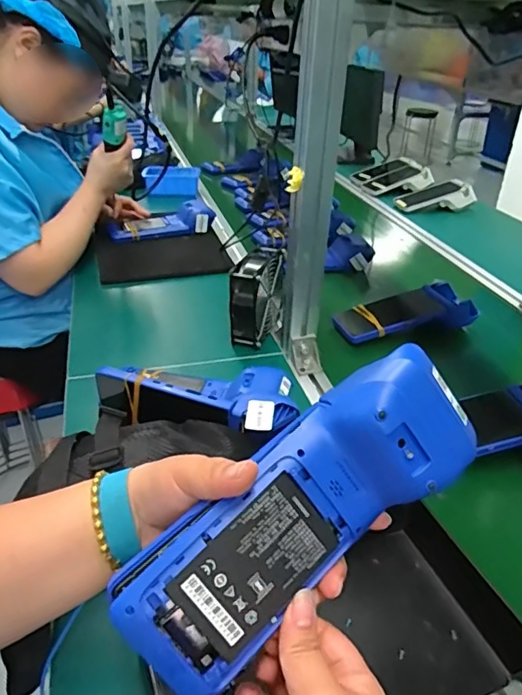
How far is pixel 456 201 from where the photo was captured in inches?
53.30

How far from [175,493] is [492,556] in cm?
78.1

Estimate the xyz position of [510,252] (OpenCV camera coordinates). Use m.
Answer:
(0.593, -0.225, 1.247)

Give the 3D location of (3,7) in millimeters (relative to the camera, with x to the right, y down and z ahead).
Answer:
(-420, -555, 855)

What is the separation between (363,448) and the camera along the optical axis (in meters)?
0.301

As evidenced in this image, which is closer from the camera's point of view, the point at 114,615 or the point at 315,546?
the point at 114,615

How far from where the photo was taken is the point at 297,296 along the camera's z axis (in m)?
0.710

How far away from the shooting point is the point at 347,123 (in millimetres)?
1688

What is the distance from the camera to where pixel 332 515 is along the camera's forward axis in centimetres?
30.9

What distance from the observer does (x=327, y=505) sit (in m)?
0.308

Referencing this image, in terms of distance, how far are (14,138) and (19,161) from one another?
44 mm

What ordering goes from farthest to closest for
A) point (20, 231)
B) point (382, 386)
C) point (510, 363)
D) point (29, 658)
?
1. point (510, 363)
2. point (20, 231)
3. point (29, 658)
4. point (382, 386)

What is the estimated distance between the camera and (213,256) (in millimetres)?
1076

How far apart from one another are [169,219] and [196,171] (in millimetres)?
342

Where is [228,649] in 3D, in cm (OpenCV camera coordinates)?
(-1.7, 16.1, 28.0)

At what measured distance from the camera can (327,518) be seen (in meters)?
0.307

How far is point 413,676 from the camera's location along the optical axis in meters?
0.385

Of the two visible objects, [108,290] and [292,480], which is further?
[108,290]

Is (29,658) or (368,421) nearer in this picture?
(368,421)

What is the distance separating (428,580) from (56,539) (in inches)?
12.16

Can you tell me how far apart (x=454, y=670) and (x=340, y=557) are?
164mm

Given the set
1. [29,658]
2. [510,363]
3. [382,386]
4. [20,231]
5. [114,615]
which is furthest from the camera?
[510,363]

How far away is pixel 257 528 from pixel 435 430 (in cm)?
11.6
